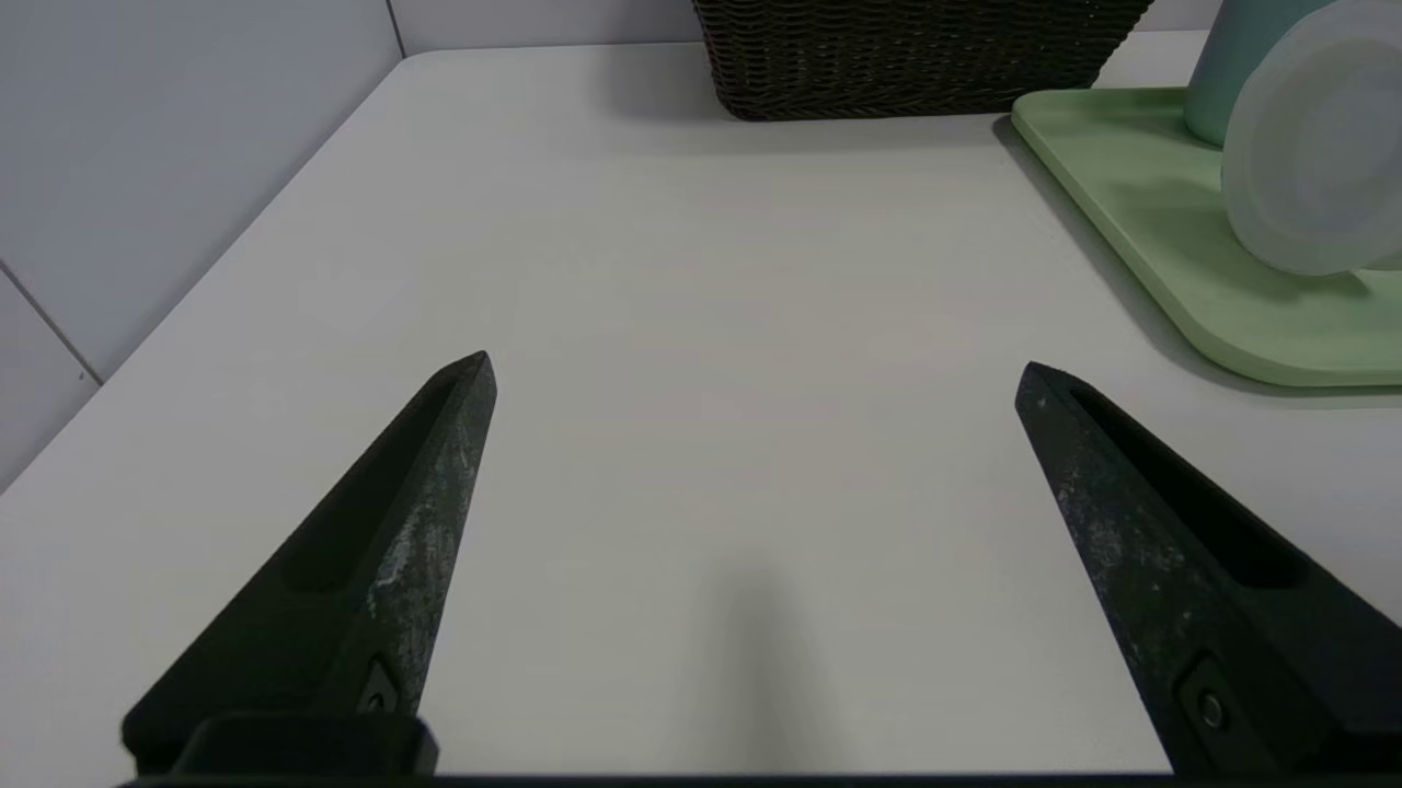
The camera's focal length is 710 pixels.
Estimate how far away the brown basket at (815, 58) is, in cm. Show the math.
Physical size ~ 23.6 cm
Edges: (710, 60), (1106, 60)
Size in pixels = 1106 - 710 = 396 px
Distance = focal length * physical size / size in pixels = 710 * 23.6 / 396 = 42.3 cm
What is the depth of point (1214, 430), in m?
0.24
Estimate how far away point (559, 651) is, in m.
0.19
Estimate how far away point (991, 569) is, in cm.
20.4
